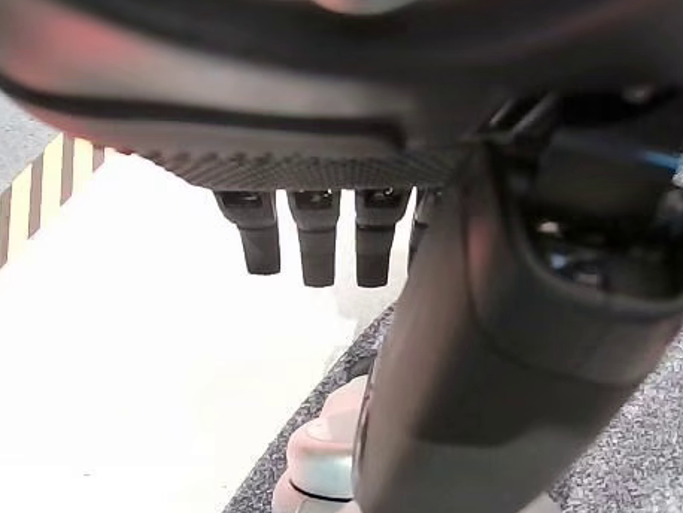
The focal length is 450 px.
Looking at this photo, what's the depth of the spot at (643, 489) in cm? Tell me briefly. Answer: Depth: 46.6 cm.
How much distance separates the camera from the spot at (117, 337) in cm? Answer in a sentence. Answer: The camera is 55.6 cm from the spot at (117, 337).
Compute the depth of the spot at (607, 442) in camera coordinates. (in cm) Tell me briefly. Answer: Somewhere near 47.9 cm.
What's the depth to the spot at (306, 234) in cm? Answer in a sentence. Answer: It's roughly 18.3 cm from the lens.
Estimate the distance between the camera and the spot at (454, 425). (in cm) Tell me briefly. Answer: Close to 7.0 cm.
